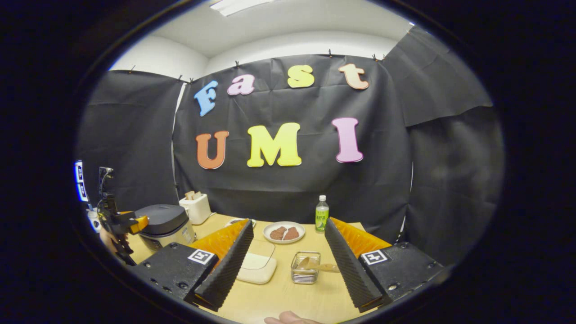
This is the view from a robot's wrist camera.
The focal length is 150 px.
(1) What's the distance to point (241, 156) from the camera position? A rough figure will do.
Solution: 91 centimetres
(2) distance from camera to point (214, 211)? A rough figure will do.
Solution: 92 centimetres
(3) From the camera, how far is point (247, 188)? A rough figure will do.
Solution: 90 centimetres
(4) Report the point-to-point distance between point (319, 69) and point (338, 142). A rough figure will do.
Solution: 63 centimetres
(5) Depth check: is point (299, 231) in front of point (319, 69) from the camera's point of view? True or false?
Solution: True
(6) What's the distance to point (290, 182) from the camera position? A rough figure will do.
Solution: 87 centimetres
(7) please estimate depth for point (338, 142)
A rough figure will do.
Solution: 80 centimetres
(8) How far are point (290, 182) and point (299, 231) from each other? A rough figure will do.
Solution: 35 centimetres
